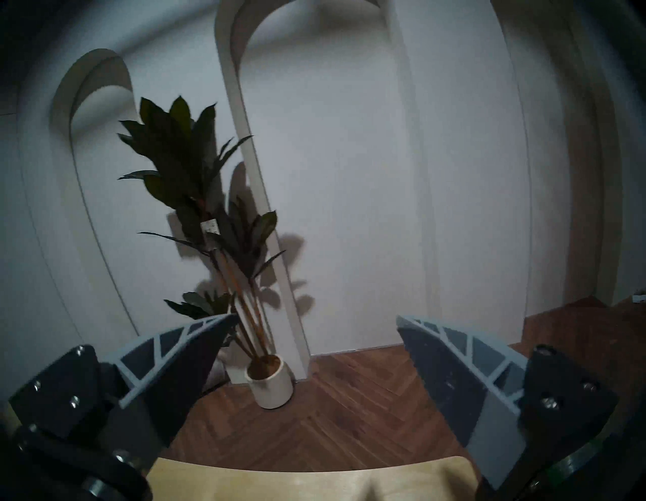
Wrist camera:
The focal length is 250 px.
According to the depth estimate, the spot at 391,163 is 1.22 meters from the camera.
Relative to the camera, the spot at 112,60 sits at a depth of 1.14 meters.
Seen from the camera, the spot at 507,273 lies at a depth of 1.13 meters.
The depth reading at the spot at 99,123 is 1.26 meters.
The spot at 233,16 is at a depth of 1.04 meters.
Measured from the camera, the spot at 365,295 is 1.45 meters away.
